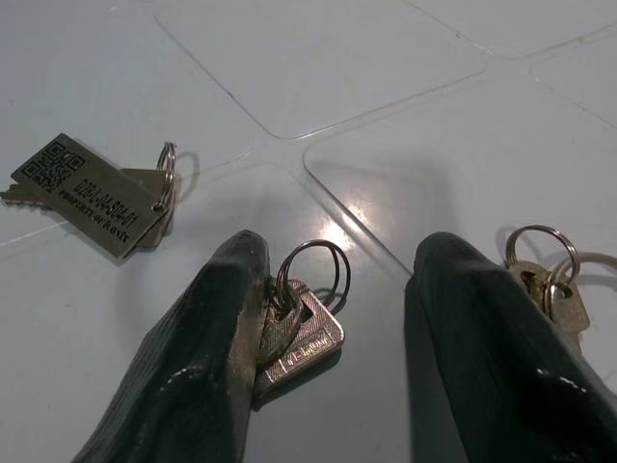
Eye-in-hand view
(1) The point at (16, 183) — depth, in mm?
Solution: 118 millimeters
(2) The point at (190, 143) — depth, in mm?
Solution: 132 millimeters
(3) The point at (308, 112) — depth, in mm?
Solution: 142 millimeters
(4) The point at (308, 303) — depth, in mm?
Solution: 95 millimeters
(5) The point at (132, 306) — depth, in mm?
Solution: 100 millimeters
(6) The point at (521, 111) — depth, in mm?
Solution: 149 millimeters
